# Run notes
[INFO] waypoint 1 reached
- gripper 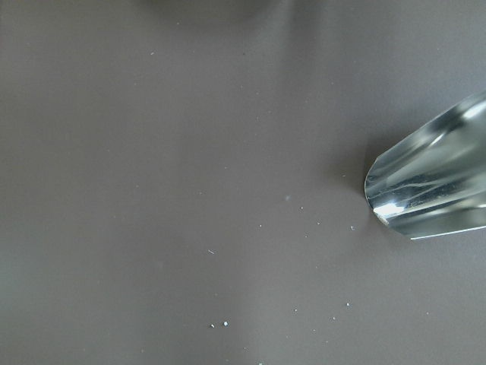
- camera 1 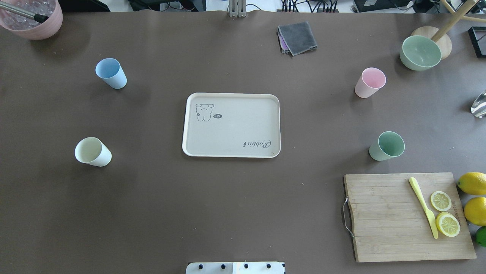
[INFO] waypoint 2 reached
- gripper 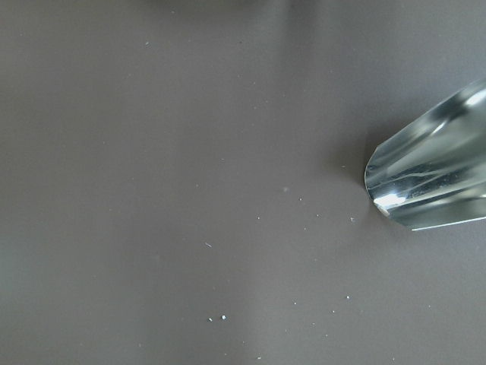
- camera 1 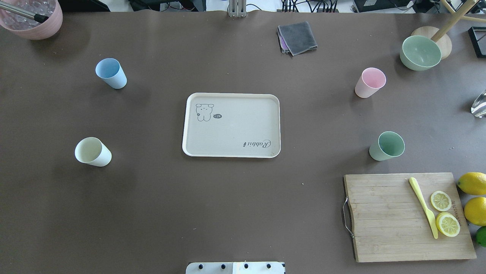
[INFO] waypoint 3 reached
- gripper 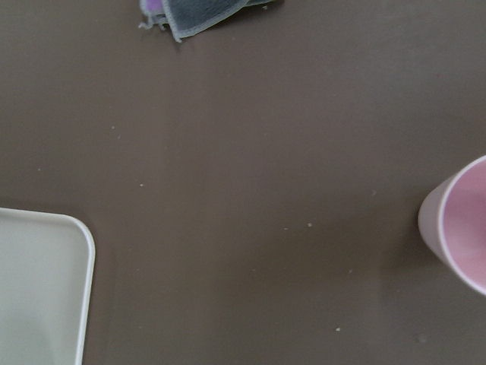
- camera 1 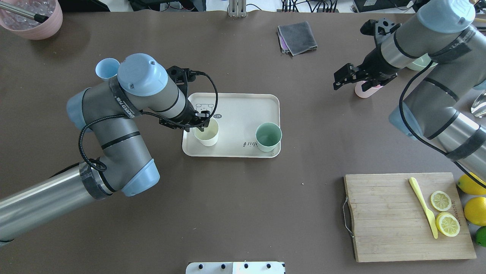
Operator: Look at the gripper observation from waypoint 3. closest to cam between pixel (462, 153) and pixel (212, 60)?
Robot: pixel (462, 153)
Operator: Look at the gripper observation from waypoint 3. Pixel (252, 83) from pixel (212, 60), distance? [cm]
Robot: approx. 4.3cm
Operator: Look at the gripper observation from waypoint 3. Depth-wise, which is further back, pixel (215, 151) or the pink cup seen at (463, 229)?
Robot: pixel (215, 151)
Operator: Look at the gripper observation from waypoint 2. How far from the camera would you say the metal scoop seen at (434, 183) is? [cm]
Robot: approx. 26.1cm
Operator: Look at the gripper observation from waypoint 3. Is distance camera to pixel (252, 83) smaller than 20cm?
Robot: no
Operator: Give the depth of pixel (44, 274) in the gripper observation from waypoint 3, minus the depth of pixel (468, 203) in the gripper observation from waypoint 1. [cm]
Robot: 6.4cm
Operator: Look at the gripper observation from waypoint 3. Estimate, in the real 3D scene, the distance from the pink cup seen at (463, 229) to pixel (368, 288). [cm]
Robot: approx. 8.1cm
